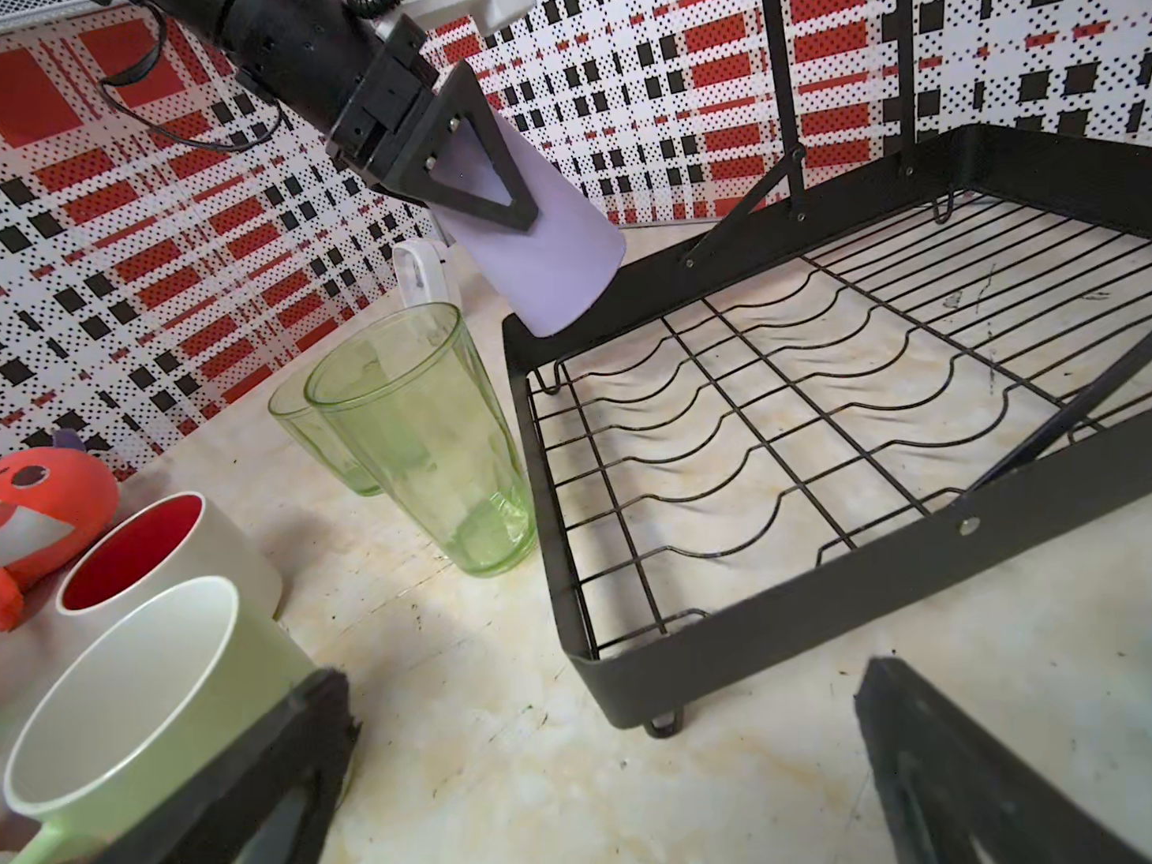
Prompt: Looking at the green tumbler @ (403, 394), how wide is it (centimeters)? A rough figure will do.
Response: 7 centimeters

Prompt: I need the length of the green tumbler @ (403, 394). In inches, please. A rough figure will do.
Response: 6 inches

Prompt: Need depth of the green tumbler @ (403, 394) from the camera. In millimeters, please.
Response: 237 millimeters

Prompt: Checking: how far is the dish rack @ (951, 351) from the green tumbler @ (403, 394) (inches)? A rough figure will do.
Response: 13 inches

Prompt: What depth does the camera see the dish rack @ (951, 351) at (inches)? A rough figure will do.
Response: 13 inches

